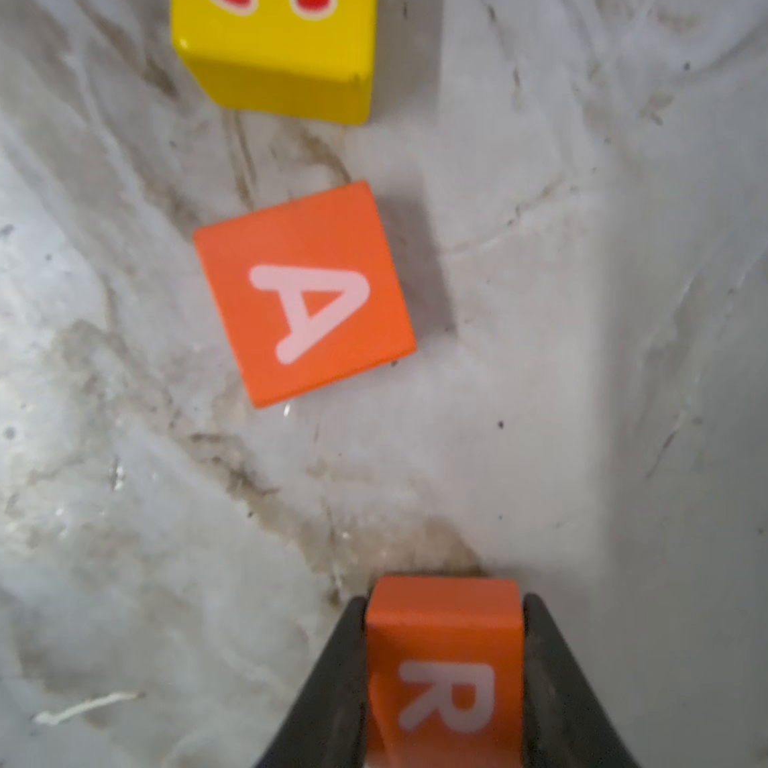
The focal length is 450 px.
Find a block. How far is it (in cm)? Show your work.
Pixel: (300, 274)
Opposite edges: (223, 320), (393, 267)
Span in pixels = √((393 − 223)² + (320 − 267)²) = 178 px
Physical span ≈ 2.9 cm
Distance = focal length × physical span ÷ span in pixels = 450 × 2.9 ÷ 178 = 7.3 cm
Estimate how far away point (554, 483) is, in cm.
10.5
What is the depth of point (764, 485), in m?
0.117
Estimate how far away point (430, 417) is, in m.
0.097
